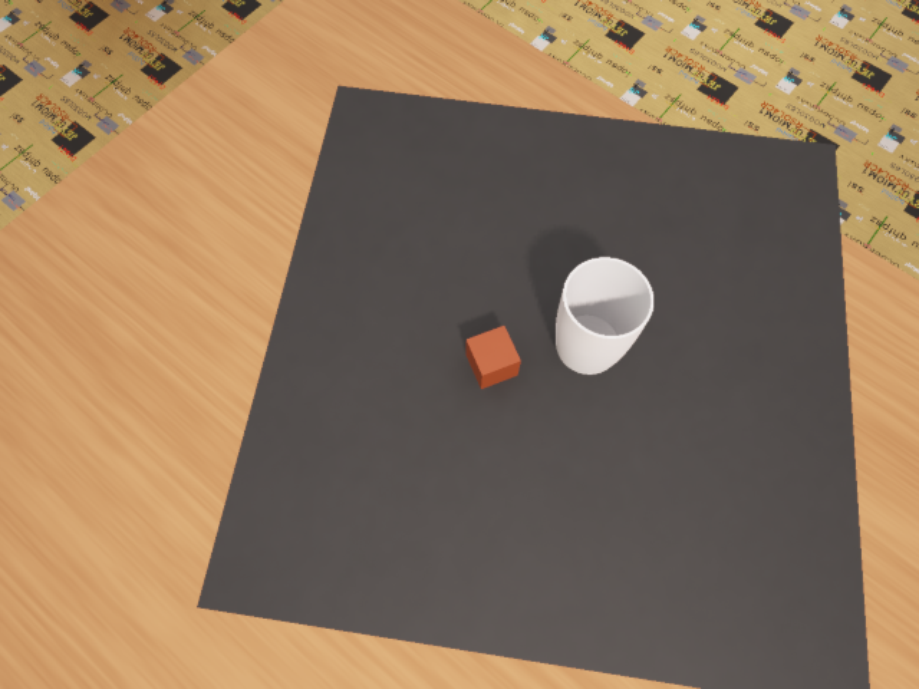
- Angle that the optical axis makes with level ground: 67°
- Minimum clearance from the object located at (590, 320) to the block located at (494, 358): 27 millimeters
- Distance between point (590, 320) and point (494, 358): 79 millimeters
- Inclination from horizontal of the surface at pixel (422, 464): 0°
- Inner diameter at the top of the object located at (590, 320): 49 millimeters
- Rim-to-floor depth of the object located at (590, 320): 68 millimeters
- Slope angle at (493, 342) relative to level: 0°
